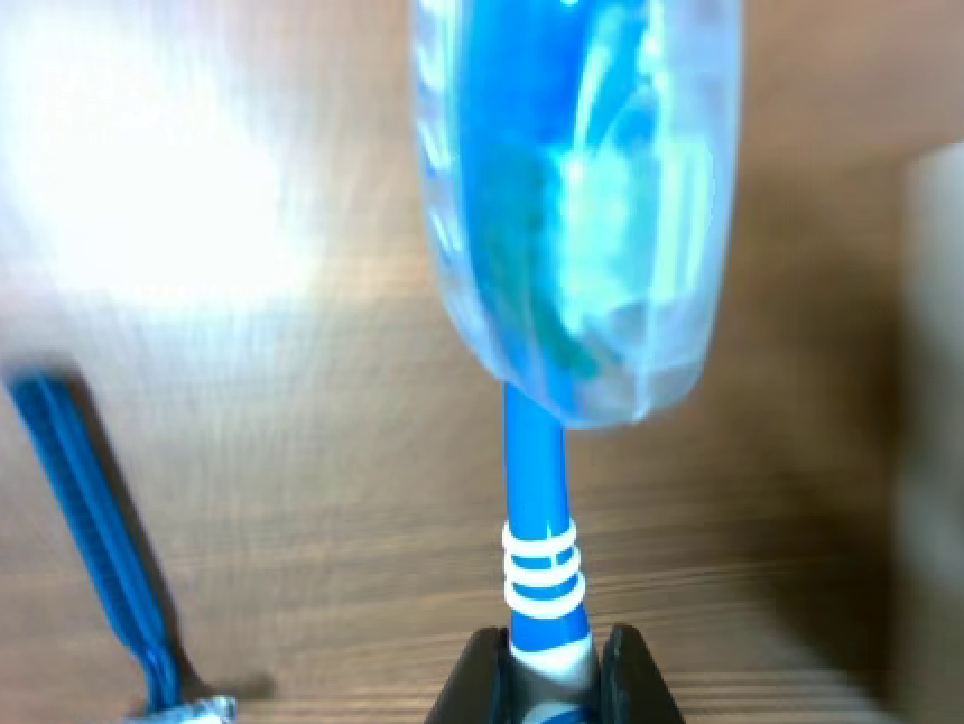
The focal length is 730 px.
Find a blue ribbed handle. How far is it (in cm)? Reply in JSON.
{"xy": [39, 388], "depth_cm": 17.8}
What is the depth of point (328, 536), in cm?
19.9
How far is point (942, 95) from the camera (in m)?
0.18
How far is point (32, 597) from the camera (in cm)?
19.9
